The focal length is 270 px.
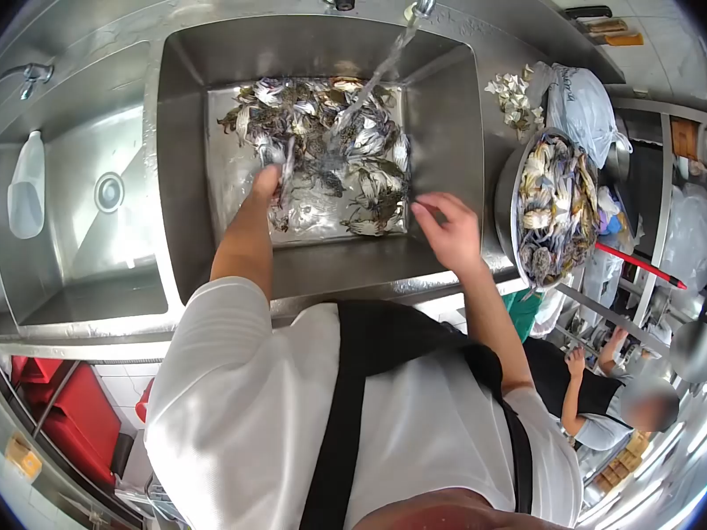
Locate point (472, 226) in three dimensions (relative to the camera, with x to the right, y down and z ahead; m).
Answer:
(0.166, -0.054, 0.354)

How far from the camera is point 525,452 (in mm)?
161

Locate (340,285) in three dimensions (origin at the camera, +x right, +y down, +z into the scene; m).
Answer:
(-0.043, 0.068, 0.928)

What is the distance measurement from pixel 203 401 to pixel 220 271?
23.4cm

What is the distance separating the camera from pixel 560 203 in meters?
0.367

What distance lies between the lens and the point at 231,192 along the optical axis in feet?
2.265

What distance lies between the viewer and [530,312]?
1.305 metres

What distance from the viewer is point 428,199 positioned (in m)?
0.383

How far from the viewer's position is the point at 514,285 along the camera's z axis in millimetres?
565

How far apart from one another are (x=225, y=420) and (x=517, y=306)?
154.9cm

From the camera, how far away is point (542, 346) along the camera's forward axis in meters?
1.223

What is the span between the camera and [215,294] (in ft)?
0.871

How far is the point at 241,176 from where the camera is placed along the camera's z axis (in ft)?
2.226

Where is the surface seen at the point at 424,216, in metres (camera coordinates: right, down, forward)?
(0.102, -0.069, 0.378)

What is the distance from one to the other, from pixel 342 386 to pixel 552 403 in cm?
143.4
